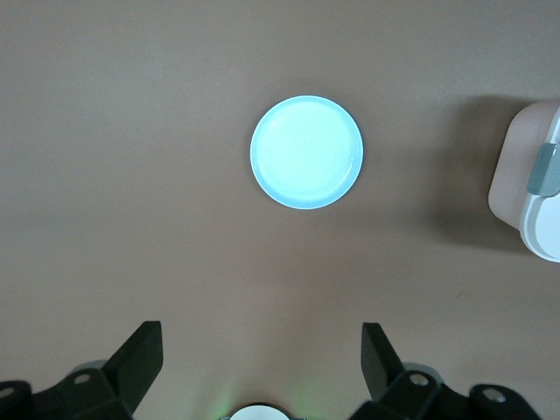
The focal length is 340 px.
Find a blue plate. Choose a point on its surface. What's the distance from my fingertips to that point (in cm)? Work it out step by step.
Where the fingertips would meet: pixel (261, 342), depth ≈ 16.4 cm
Blue plate: pixel (306, 144), depth ≈ 56.5 cm
Forward = object depth − fingertip depth = 56.5 − 16.4 = 40.1 cm
Right of the fingertips ≈ 5.0 cm
Down from the fingertips ≈ -17.7 cm
Total distance = √(forward² + right² + down²) = √(40.1² + 5.0² + (-17.7)²) = 44.1 cm
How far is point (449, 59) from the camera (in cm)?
52.7
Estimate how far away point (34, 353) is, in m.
0.701
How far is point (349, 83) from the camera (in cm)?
54.2
